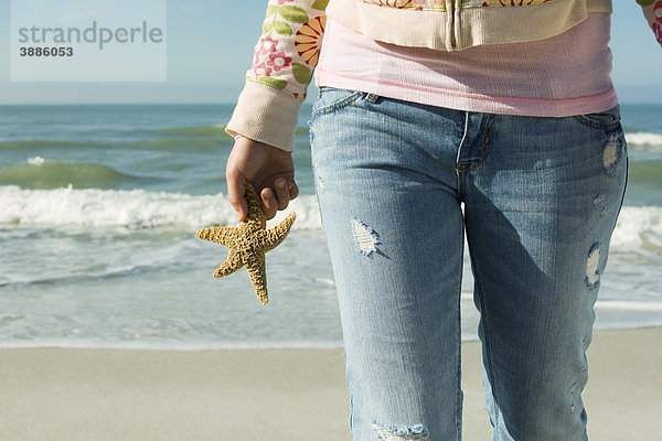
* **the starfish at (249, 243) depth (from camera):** 1.51 m
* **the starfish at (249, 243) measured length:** 0.15 m
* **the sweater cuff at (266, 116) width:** 0.08 m
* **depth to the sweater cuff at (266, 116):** 1.46 m
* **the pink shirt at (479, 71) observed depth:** 1.31 m
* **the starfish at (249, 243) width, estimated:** 0.10 m
